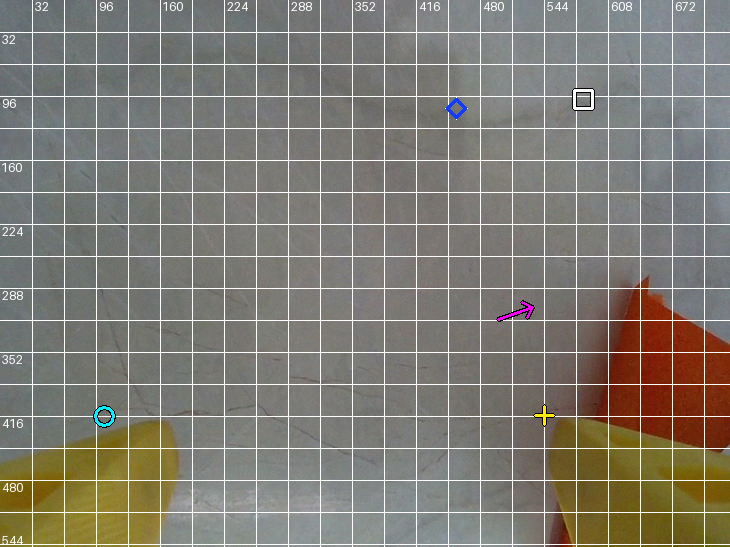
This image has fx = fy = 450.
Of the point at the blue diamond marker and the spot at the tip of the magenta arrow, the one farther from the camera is the spot at the tip of the magenta arrow.
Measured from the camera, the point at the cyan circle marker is 5.3 inches away.
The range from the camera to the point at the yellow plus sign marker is 9.3 inches.
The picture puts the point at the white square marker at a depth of 8.8 inches.
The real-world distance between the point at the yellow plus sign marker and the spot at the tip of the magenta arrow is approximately 2.4 inches.
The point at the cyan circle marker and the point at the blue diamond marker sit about 6.8 inches from each other.
